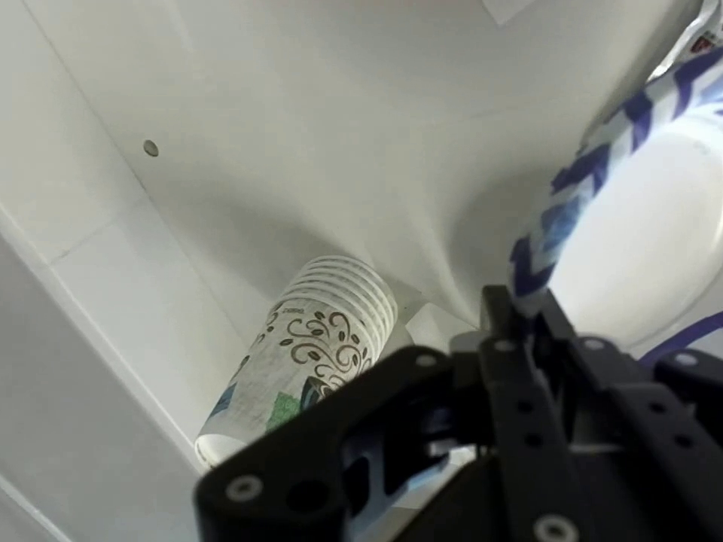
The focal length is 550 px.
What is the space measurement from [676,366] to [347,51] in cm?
28.5

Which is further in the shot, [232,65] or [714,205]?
[232,65]

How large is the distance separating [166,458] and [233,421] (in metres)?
0.17

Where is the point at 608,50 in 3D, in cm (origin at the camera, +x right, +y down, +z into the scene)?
(12.9, -11.6, 27.8)

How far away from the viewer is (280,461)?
0.303 ft

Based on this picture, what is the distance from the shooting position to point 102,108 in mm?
449

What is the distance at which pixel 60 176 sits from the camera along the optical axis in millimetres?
424

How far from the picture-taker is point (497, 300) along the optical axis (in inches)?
6.06

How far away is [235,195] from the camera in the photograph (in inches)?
17.56

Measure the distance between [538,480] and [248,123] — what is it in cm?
36.7

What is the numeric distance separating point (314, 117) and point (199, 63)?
0.287 feet

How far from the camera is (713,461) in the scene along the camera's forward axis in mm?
79

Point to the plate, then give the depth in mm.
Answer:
[658,233], 188 mm

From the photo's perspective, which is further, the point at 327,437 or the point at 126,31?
the point at 126,31

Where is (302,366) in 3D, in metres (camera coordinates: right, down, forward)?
(-0.037, 0.062, 0.360)

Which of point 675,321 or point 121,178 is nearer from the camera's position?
point 675,321

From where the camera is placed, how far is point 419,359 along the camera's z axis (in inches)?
4.73

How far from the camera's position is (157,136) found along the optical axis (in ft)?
1.45
